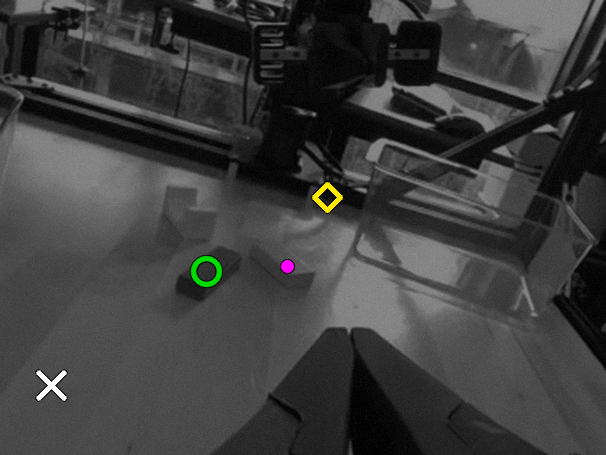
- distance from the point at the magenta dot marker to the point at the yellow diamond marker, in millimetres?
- roughly 266 mm
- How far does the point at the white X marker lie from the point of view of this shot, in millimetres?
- 320 mm.
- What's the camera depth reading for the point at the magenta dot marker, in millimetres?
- 524 mm.
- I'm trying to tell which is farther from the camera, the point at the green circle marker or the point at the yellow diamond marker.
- The point at the yellow diamond marker is farther.
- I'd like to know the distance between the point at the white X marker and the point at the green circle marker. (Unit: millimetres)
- Roughly 170 mm.
